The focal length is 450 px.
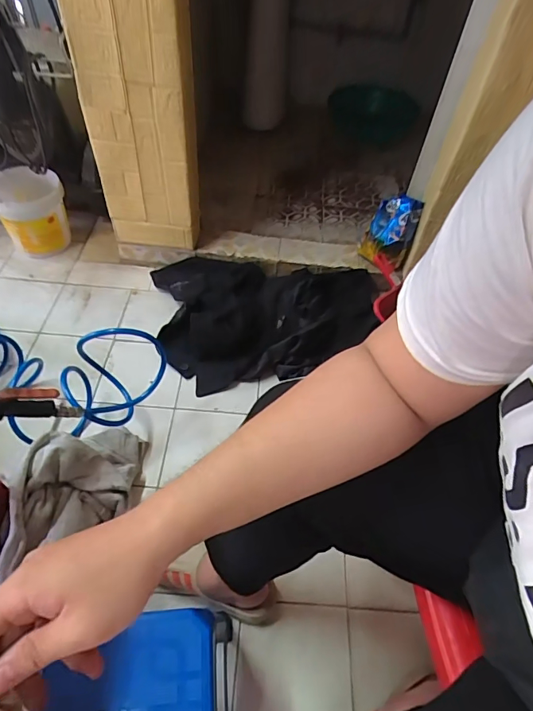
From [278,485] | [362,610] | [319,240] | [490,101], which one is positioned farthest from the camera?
[319,240]

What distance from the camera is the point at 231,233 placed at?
1449 millimetres

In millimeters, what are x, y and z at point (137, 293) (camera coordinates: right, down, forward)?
(-391, -187, 1351)

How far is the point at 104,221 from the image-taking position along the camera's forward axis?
5.026 feet

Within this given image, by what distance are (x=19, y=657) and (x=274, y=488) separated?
0.196m

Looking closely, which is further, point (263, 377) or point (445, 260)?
point (263, 377)

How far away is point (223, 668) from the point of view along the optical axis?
780mm

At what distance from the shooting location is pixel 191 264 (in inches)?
54.52

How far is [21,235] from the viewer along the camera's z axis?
1.351 metres

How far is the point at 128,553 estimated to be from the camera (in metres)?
0.302

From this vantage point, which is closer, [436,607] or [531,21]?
[436,607]

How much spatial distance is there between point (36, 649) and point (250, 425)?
20.5 cm

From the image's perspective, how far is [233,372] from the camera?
1155 mm

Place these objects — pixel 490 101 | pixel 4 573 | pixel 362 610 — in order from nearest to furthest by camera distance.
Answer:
pixel 4 573
pixel 362 610
pixel 490 101

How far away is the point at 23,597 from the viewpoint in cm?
28.3

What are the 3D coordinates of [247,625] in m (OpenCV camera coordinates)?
(-0.036, 0.496, 0.820)

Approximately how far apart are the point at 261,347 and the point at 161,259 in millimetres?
495

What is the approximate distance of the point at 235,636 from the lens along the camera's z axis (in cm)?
81.0

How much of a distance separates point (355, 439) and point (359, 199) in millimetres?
1601

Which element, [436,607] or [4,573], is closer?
[436,607]

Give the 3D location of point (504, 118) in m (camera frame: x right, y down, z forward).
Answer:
(0.558, -0.554, 1.045)

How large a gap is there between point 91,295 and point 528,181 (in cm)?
130.4

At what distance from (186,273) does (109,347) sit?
0.342m
